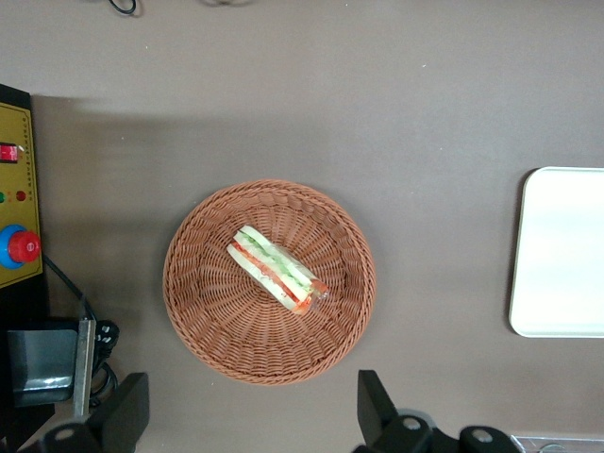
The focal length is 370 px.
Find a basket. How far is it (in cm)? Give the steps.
Position in the image: (208, 330)
Endpoints: (194, 208), (343, 356)
Span in the image = sqrt((343 - 194)**2 + (356 - 208)**2) = 210 px
Real span ~ 29.0 cm
Distance = focal length * real span / span in the image = 370 * 29.0 / 210 = 51.1 cm
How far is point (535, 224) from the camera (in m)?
0.551
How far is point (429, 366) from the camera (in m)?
0.585
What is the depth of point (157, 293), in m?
0.557
